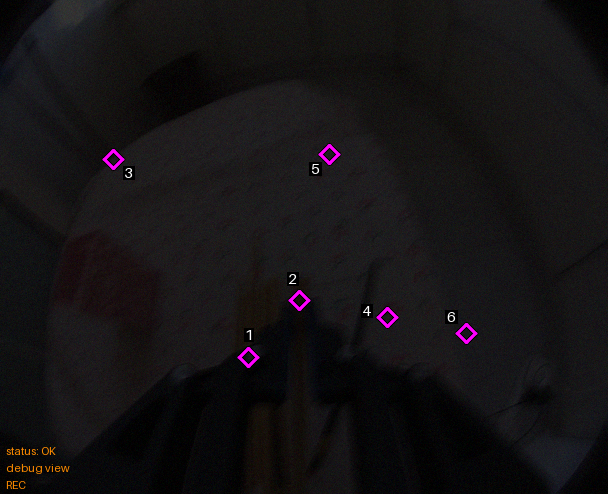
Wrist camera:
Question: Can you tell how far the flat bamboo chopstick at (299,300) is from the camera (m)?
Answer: roughly 0.124 m

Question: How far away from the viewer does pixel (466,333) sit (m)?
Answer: roughly 0.376 m

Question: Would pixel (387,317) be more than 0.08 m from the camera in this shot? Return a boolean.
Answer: true

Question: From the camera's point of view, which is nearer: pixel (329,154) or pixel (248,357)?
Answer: pixel (248,357)

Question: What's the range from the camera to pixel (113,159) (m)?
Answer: roughly 0.393 m

